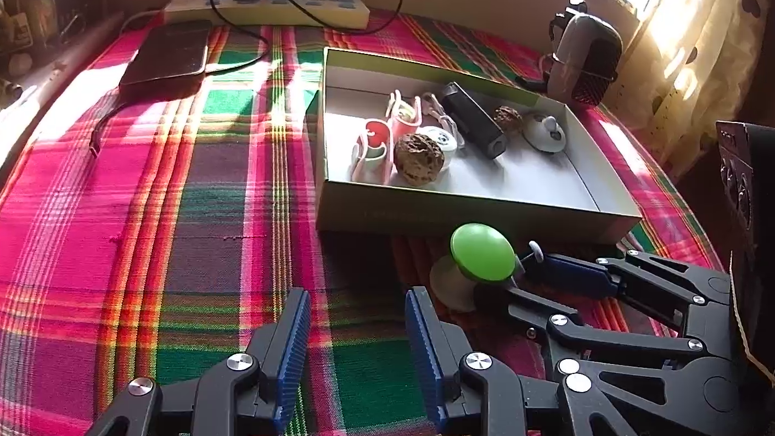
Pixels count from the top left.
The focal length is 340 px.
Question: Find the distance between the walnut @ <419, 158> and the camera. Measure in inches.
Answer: 7.2in

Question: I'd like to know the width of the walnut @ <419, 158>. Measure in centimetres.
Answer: 2.8cm

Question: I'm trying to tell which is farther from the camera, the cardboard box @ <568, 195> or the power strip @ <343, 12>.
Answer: the power strip

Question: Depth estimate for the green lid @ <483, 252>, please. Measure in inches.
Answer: 5.6in

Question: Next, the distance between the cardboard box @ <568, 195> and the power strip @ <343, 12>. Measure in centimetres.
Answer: 32.2cm

